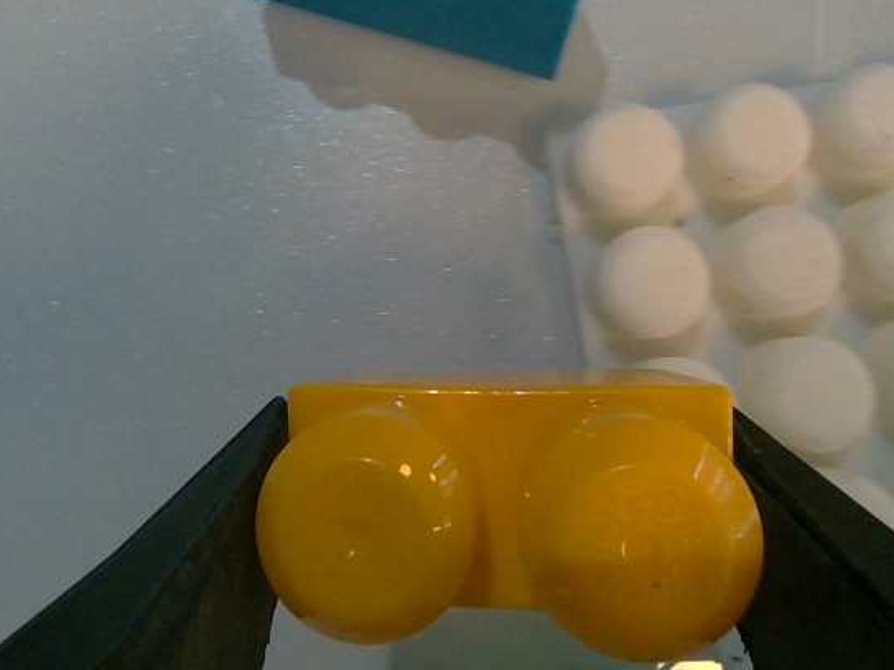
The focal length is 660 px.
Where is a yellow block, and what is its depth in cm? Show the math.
Position in the image: (586, 497)
Endpoints: (257, 515), (756, 515)
Size in pixels = 756 − 257 = 499 px
Actual size ≈ 5.6 cm
Distance from the camera = focal length × actual size / size in pixels = 660 × 5.6 / 499 = 7.4 cm
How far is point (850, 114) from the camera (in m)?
0.16
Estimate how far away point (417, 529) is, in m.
0.07
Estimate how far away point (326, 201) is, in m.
0.19
